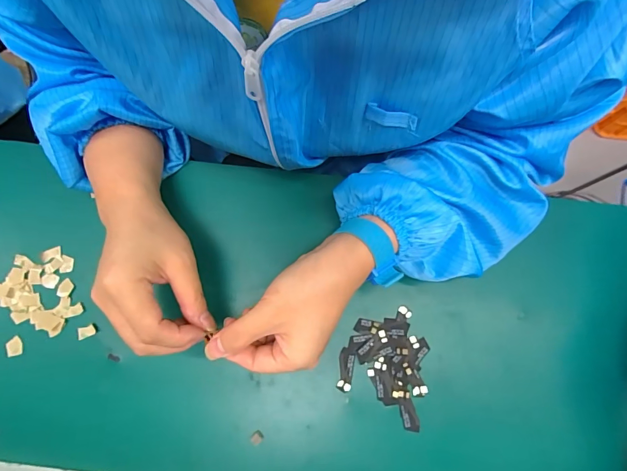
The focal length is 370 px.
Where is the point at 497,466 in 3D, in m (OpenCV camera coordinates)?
(0.160, 0.201, 0.323)

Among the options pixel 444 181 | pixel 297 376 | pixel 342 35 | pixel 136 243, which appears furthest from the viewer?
pixel 297 376

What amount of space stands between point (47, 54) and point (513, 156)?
1.350 feet

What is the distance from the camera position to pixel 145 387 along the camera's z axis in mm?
342

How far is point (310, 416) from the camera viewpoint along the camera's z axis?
336 millimetres

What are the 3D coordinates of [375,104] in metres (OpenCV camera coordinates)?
(0.046, -0.097, 0.274)

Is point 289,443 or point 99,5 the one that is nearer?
point 99,5

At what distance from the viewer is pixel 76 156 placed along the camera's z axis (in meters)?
0.346

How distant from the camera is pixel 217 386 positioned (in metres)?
0.342

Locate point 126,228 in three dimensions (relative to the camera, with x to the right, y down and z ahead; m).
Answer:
(-0.144, -0.005, 0.287)

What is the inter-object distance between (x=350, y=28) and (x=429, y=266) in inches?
7.67

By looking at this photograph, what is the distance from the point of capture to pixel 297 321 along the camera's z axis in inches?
10.55

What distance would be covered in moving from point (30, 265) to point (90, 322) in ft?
0.289

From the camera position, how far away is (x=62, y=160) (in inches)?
13.27

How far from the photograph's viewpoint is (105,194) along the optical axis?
1.054 ft

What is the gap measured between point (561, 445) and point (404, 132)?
310mm

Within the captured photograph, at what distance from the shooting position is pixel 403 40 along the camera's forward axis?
0.233m

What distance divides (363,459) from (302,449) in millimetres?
54

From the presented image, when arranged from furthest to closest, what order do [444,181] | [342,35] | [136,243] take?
[444,181]
[136,243]
[342,35]

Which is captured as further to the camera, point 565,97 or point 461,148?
point 461,148

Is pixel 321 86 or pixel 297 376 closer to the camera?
pixel 321 86

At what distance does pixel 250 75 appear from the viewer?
0.227 m

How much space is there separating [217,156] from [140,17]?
0.721 ft
